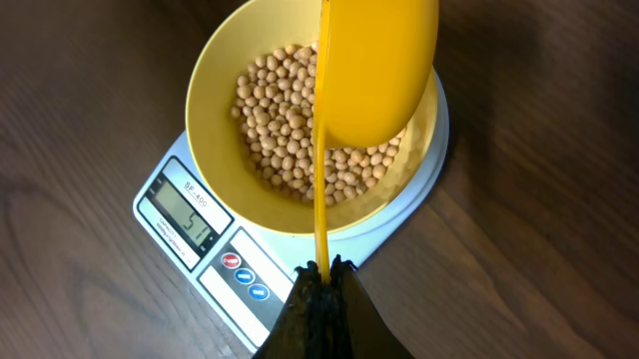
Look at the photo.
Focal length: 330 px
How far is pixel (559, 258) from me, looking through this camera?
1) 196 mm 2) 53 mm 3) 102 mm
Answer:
1)
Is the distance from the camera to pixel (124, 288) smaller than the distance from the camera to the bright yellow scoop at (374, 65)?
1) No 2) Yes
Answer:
1)
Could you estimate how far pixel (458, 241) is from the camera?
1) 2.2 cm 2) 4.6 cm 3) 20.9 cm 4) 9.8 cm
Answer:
3)
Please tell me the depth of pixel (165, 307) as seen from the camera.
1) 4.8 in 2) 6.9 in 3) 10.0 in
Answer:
3)
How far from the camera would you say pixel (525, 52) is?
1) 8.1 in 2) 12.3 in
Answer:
1)
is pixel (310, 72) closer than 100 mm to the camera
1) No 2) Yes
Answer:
1)
